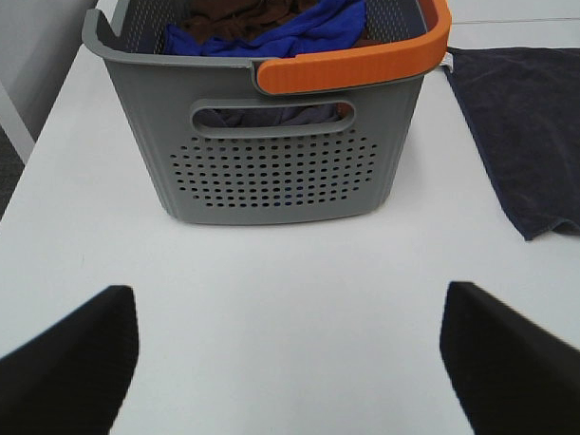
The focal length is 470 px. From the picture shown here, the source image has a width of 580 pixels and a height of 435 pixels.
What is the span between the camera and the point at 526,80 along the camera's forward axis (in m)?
0.601

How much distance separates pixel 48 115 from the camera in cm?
62.0

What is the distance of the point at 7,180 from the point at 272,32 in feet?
4.281

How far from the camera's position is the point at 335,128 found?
0.351m

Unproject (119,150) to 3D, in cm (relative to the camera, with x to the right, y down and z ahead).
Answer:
(-19.3, -7.6, 52.9)

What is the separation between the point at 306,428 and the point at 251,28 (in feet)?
1.523

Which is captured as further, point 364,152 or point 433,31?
point 364,152

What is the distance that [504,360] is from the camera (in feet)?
0.306

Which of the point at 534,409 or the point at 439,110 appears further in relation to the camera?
the point at 439,110

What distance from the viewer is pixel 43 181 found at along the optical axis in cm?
50.0

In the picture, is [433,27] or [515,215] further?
[515,215]

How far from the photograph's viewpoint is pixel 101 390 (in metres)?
0.101

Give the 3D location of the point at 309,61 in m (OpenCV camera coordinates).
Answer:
(0.013, -0.100, 0.297)

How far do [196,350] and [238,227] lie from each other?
125mm

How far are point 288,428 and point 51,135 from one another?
0.422 m

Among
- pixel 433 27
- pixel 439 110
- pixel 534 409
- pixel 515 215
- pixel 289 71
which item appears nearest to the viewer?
pixel 534 409

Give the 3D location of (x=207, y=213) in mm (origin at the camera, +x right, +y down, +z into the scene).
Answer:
(-77, -4, 436)

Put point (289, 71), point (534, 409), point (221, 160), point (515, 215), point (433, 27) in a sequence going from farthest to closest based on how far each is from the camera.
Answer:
point (515, 215) > point (221, 160) > point (433, 27) > point (289, 71) > point (534, 409)

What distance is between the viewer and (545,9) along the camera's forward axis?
28.04 inches

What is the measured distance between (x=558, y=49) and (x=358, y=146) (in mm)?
444

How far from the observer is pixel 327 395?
357 millimetres

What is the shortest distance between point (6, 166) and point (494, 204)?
159.1cm

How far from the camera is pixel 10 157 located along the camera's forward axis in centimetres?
158.6
